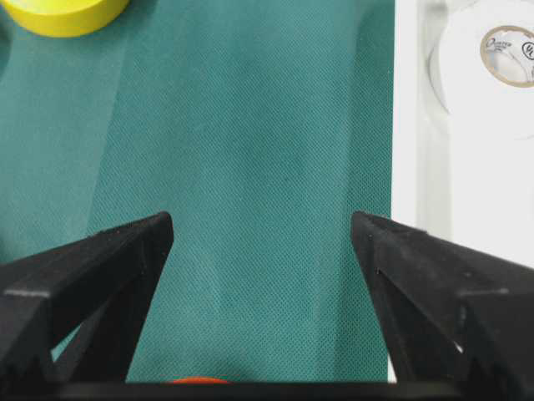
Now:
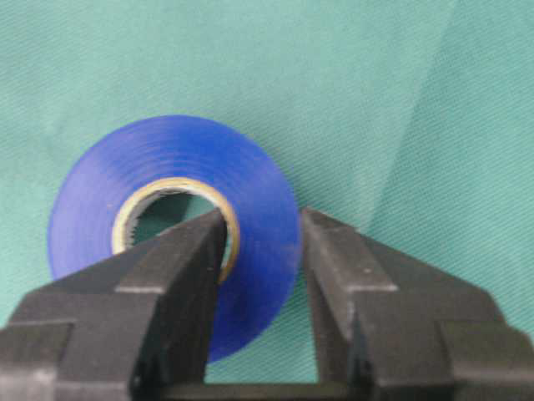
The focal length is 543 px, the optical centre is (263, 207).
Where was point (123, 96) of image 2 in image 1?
out of view
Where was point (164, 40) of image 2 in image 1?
out of view
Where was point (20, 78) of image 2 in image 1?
out of view
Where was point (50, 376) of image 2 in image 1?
moved
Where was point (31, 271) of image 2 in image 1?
out of view
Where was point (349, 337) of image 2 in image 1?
on the gripper
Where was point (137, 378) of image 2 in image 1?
on the gripper
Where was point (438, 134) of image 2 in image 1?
[119, 187]
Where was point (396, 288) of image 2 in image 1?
on the gripper
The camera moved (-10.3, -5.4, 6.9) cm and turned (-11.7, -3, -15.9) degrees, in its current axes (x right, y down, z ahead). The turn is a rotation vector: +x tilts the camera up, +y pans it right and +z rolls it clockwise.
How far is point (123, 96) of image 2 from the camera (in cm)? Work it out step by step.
Match in image 1: out of view, so can't triangulate
Depth by eye ~ 17.9 cm
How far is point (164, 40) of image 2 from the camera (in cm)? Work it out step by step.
Match in image 1: out of view, so can't triangulate
Depth by eye ~ 18.2 cm
